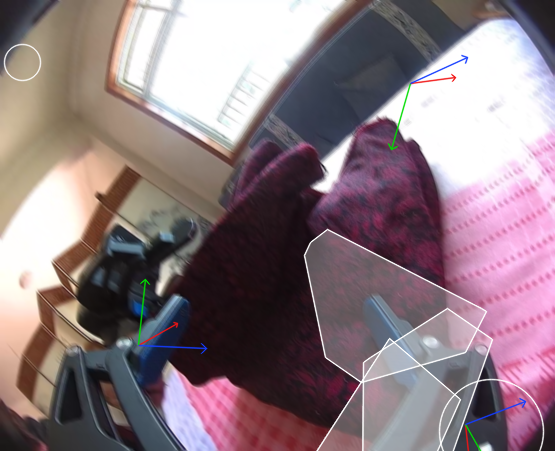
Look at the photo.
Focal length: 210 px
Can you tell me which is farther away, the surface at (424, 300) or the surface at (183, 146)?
surface at (183, 146)

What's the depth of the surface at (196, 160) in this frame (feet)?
6.2

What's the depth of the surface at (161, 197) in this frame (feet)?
6.8

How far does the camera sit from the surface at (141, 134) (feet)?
5.7

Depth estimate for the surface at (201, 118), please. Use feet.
5.7

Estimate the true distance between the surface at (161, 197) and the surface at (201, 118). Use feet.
3.1

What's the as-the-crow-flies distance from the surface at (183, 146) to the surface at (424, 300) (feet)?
7.0

